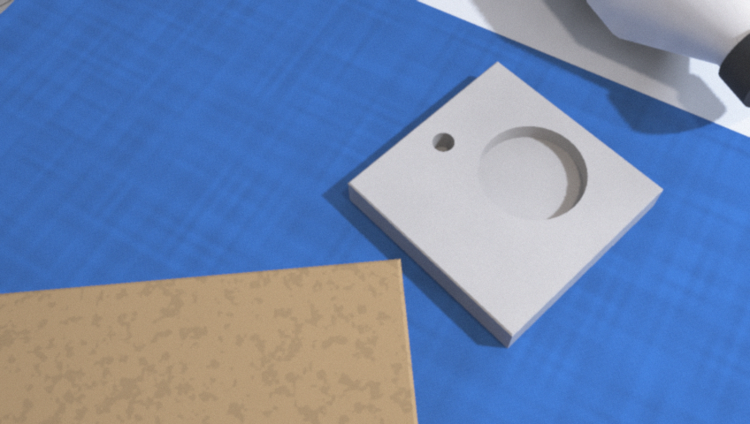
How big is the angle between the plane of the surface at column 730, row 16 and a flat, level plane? 51°
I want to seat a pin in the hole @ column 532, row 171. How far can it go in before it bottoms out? 0.7 centimetres
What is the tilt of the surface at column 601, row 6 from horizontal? 78°
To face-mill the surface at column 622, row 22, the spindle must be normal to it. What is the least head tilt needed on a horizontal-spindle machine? 12°
